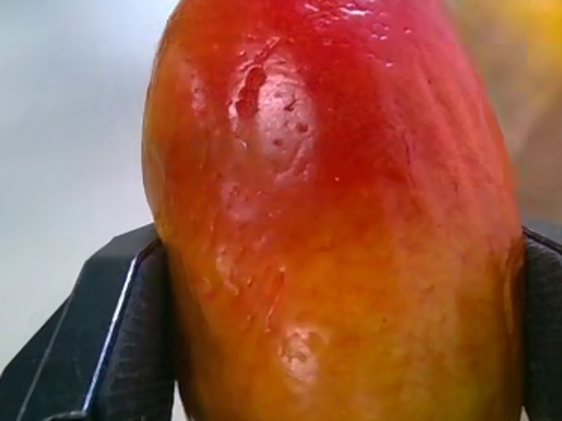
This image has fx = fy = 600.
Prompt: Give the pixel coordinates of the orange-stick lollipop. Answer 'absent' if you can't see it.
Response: absent

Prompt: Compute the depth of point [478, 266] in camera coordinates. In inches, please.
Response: 2.9 inches

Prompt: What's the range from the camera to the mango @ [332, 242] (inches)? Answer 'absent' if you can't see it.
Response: 2.7 inches

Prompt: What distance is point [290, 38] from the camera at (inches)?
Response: 3.0 inches

